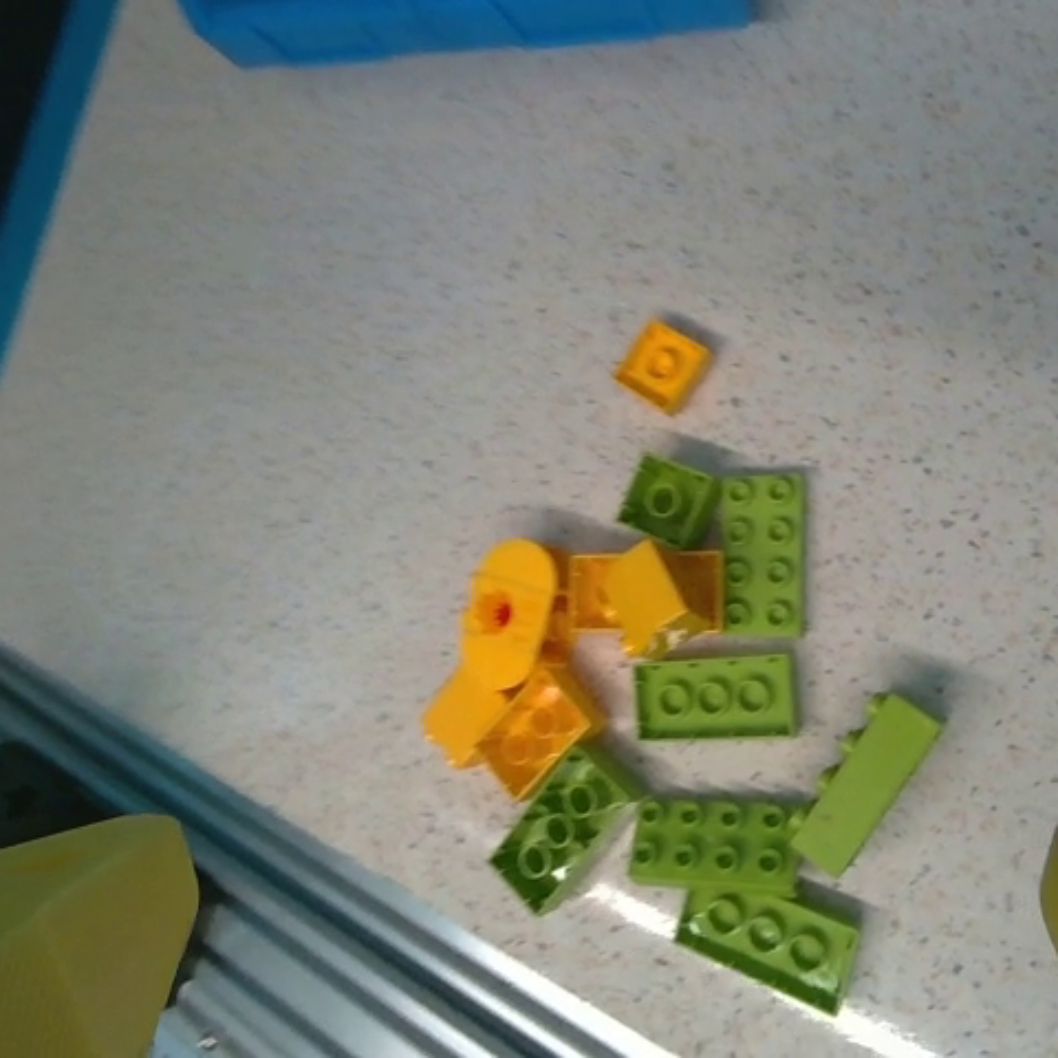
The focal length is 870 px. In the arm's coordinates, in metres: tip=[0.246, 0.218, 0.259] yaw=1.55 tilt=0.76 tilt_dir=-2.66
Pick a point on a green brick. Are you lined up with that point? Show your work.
Green brick: at (695, 695)
Where the gripper would land if lowered vertically: (885, 751)
Error right in the picture ≈ -0.072 m
Error up in the picture ≈ 0.019 m
Picture right, in the arm's axes = (cos(yaw), sin(yaw)) = (cos(1.55), sin(1.55)) = (0.021, 1.000)
Picture up, in the arm's axes = (-sin(yaw), cos(yaw)) = (-1.000, 0.021)
Move = error right × picture right + error up × picture up = -0.072 × (0.021, 1.000) + 0.019 × (-1.000, 0.021) = (-0.021, -0.072) m
Target = tip + move = (0.246, 0.218) + (-0.021, -0.072) = (0.225, 0.146) m
Length of the move = √((-0.021)² + (-0.072)²) = 0.075 m
Lined up (within 0.02 m)? 0.075 ≥ 0.02, so no
